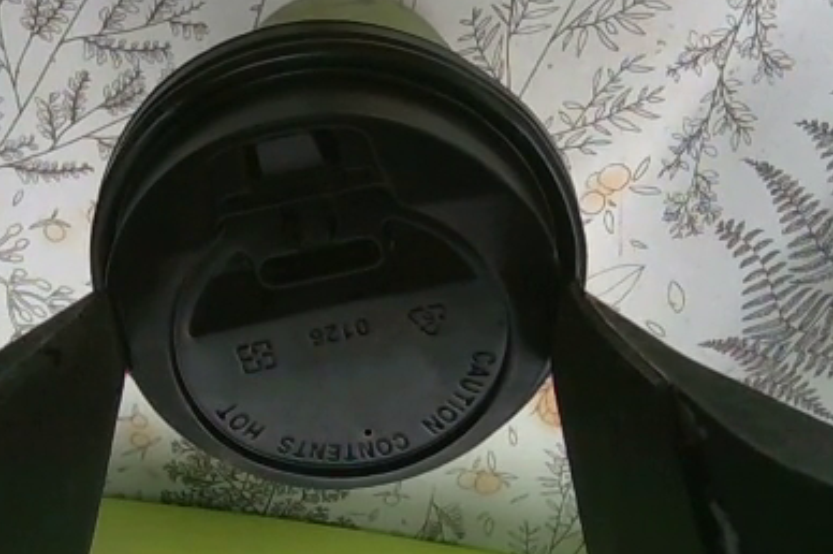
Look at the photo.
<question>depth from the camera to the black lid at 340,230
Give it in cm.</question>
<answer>approximately 13.4 cm</answer>
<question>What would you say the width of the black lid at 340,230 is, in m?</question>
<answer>approximately 0.080 m</answer>
